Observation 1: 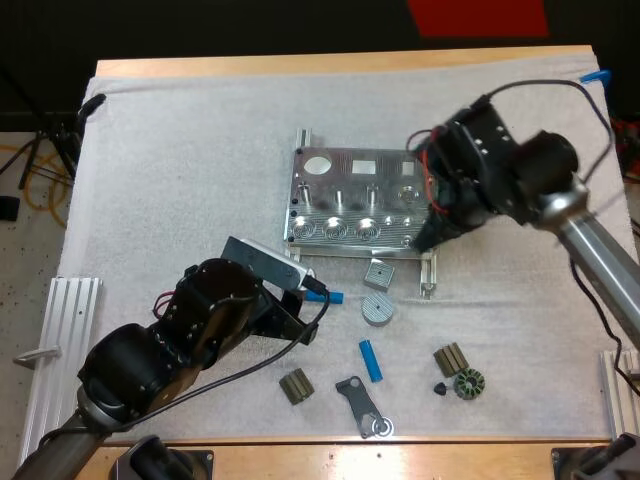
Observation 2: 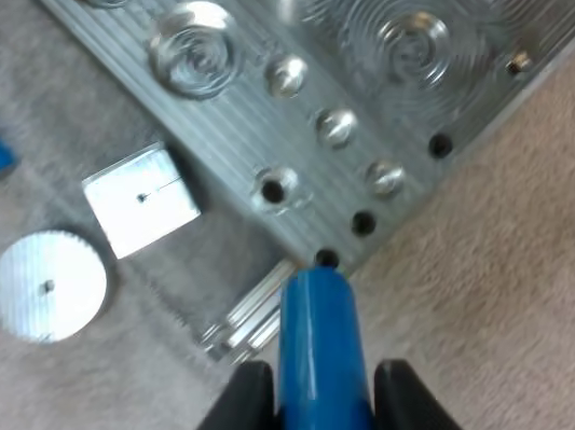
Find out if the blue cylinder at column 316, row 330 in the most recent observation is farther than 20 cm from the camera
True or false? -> False
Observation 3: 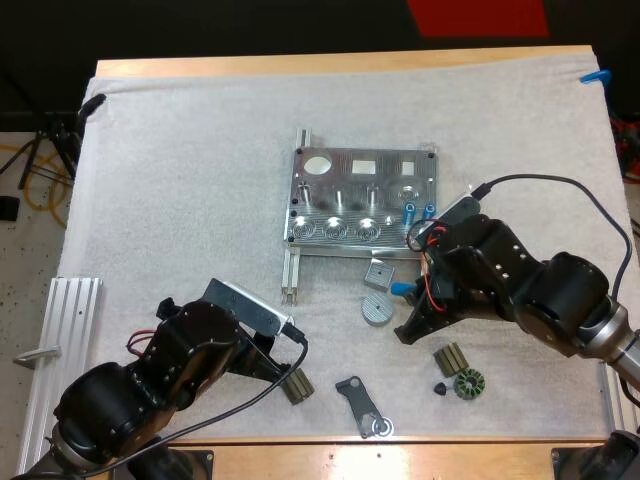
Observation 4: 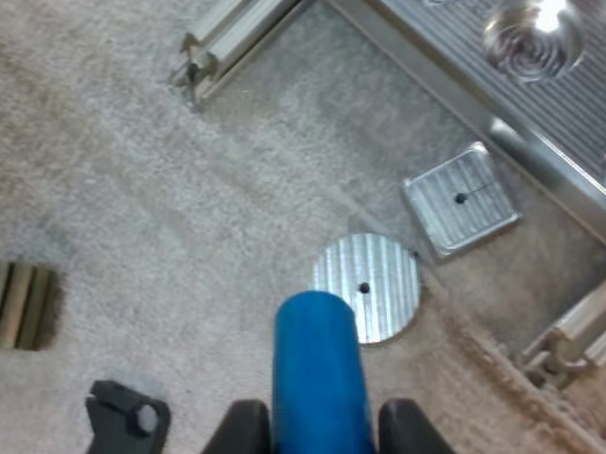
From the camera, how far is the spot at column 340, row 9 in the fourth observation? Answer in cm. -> About 34.6 cm.
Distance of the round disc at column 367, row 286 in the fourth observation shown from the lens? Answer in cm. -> 31.4 cm from the camera.
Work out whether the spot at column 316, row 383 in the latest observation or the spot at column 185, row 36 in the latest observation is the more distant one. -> Farther: the spot at column 185, row 36 in the latest observation
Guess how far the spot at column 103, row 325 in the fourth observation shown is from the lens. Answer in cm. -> It's about 35.5 cm away.
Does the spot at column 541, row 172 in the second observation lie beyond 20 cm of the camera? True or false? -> True
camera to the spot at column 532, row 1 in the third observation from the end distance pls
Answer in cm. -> About 28.5 cm from the camera.
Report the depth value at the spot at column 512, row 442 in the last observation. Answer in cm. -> 31.8 cm from the camera.
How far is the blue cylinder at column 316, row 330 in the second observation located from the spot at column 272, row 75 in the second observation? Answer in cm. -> It comes to 17.7 cm.
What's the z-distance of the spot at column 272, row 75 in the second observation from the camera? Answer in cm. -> Somewhere near 27.9 cm.
